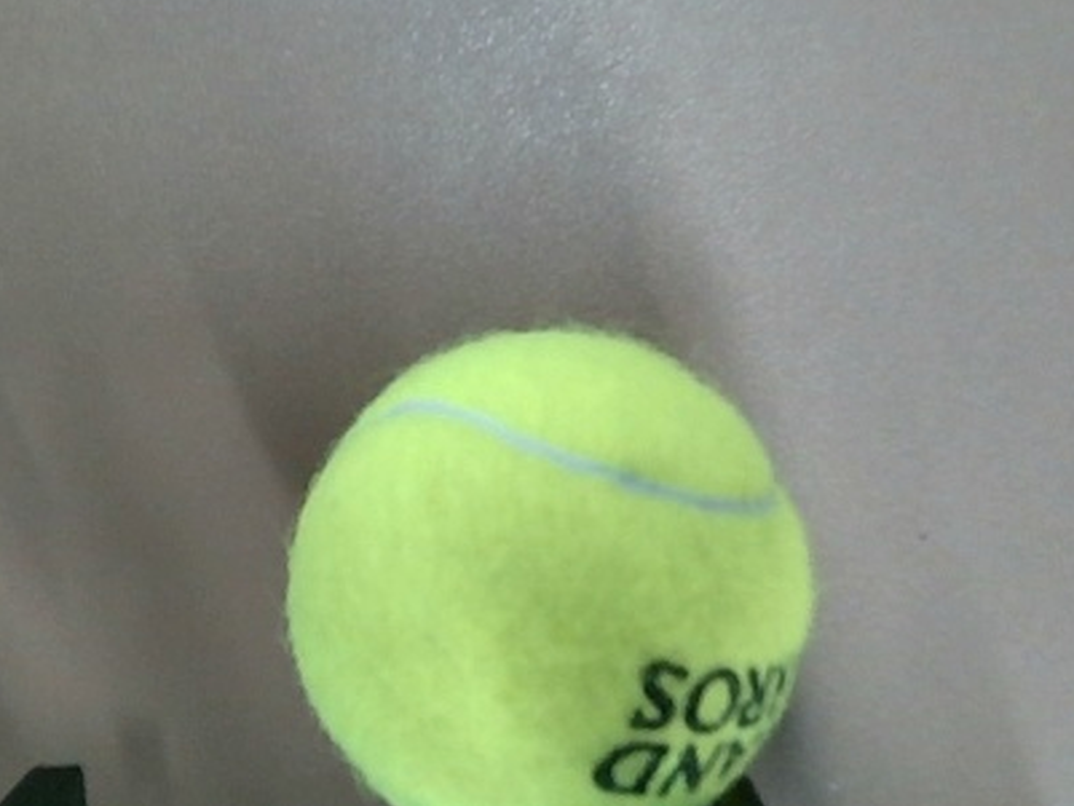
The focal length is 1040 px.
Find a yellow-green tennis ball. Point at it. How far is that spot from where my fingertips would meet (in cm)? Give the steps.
Where the fingertips would meet: at (401, 799), depth ≈ 16.4 cm
Yellow-green tennis ball: at (555, 585), depth ≈ 10.0 cm
Forward = object depth − fingertip depth = 10.0 − 16.4 = -6.4 cm
Right of the fingertips ≈ 1.9 cm
Down from the fingertips ≈ -4.4 cm
Straight-line distance = √(forward² + right² + down²) = √((-6.4)² + 1.9² + (-4.4)²) = 8.0 cm
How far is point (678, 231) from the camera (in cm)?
15.9
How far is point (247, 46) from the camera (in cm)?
15.6
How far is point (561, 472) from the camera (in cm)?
10.1
